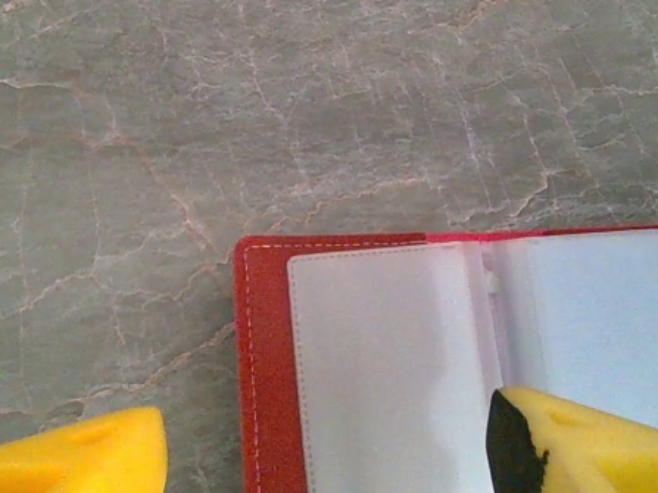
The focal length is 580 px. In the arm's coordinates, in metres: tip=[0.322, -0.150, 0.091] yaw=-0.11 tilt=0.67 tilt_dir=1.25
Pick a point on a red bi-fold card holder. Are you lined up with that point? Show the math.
Red bi-fold card holder: at (379, 340)
Spot straight below the gripper: (289, 381)
Offset right in the picture ≈ 0.025 m
Offset up in the picture ≈ 0.011 m
Picture right, in the arm's axes = (cos(yaw), sin(yaw)) = (cos(-0.11), sin(-0.11)) = (0.994, -0.110)
Picture up, in the arm's axes = (-sin(yaw), cos(yaw)) = (0.110, 0.994)
Move = offset right · picture right + offset up · picture up = 0.025 · (0.994, -0.110) + 0.011 · (0.110, 0.994) = (0.026, 0.008) m
New position = tip + move = (0.322, -0.150) + (0.026, 0.008) = (0.348, -0.142) m
Length of the move = √(0.026² + 0.008²) = 0.027 m
Lined up (within 0.02 m)? 0.027 ≥ 0.02, so no
